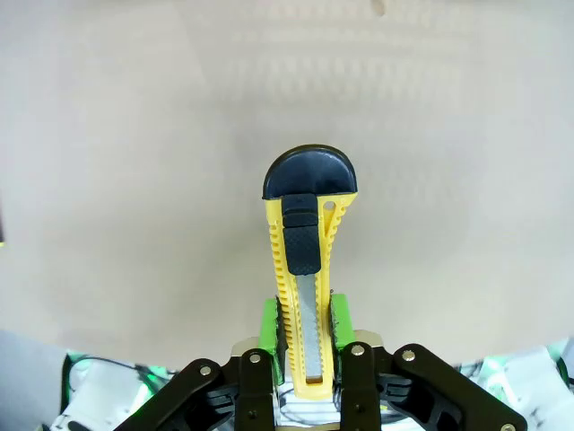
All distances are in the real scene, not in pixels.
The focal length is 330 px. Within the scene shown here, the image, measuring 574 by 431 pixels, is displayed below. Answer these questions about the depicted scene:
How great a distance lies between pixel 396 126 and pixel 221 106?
0.458 ft

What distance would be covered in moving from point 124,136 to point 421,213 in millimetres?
267

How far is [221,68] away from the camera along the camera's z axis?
0.232 m

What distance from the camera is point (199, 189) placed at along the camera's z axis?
0.267m

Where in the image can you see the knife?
(306, 256)

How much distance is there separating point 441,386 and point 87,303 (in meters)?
0.365

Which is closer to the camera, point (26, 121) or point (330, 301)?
point (330, 301)

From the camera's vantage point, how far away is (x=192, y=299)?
0.303 m

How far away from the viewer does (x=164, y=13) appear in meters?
0.217

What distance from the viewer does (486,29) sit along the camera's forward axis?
203 mm

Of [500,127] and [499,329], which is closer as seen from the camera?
[500,127]

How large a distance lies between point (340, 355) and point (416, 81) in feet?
0.698

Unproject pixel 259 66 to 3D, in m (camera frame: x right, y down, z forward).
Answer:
(-0.020, -0.116, 0.231)

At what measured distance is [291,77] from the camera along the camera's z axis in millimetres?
232

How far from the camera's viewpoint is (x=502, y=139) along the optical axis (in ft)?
0.772

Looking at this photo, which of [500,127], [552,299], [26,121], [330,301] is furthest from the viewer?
[552,299]

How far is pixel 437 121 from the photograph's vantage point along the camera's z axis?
236mm

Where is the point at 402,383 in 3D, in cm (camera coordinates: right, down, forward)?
(3.9, 5.4, 9.3)
